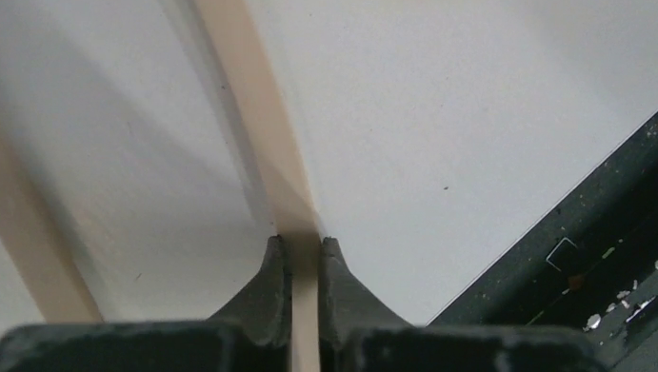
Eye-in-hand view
- Camera distance of pixel 343,166, in m? Just the number.
= 0.155
- How far from the camera would you say pixel 197,27 is, in m? Just the number.
= 0.149
- How far into the scene is pixel 493,121, counting from the camera, in m? Just the number.
= 0.157
- From pixel 441,69, how far is pixel 280,227, in m? Just the number.
= 0.084
- How far does the camera sit from pixel 441,69, in m? Just the number.
= 0.155
